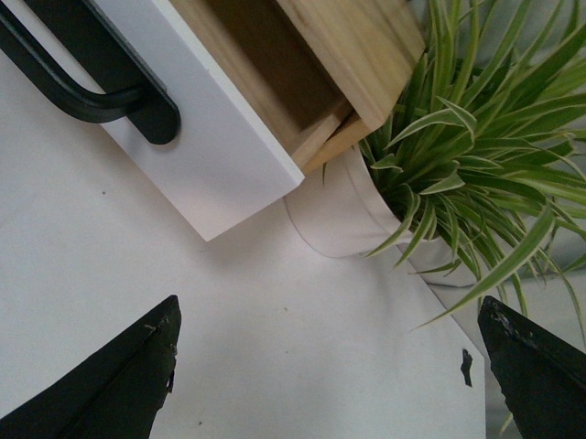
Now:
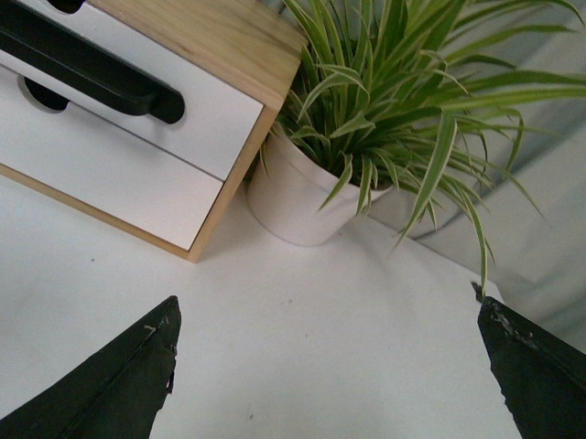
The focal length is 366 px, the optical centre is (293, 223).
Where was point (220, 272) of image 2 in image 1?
[228, 252]
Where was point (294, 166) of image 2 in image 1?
[350, 177]
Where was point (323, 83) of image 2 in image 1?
[432, 116]
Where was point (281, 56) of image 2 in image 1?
[395, 58]
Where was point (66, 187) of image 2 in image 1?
hidden
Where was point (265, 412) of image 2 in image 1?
[216, 422]
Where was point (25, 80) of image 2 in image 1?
out of view
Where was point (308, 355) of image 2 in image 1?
[280, 373]
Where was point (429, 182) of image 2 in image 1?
[496, 276]
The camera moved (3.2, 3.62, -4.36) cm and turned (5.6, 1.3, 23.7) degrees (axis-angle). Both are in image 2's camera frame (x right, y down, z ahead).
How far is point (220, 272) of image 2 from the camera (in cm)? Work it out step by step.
Same point in image 1: (228, 252)
Lens distortion: small
Corrected for the turn = (228, 252) rotated by (-5.6, -1.3, -23.7) degrees = (243, 314)
Parallax in y = 314 - 272 = 42 px
Pixels from centre = 314 - 223 = 91 px
Depth = (focal length * move down - pixels from centre * move ahead) / parallax = (366 * 3.62 - 91 * (-4.36)) / 42 = (1324.92 - (-396.76)) / 42 = 1721.68 / 42 = 41.0 cm
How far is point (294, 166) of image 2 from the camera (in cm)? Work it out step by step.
Same point in image 1: (350, 177)
Lens distortion: small
Corrected for the turn = (350, 177) rotated by (-5.6, -1.3, -23.7) degrees = (325, 195)
Parallax in x = 325 - 294 = 31 px
Pixels from centre = 325 - 293 = 32 px
Depth = (focal length * move right - pixels from centre * move ahead) / parallax = (366 * 3.2 - 32 * (-4.36)) / 31 = (1171.2 - (-139.52)) / 31 = 1310.72 / 31 = 42.3 cm
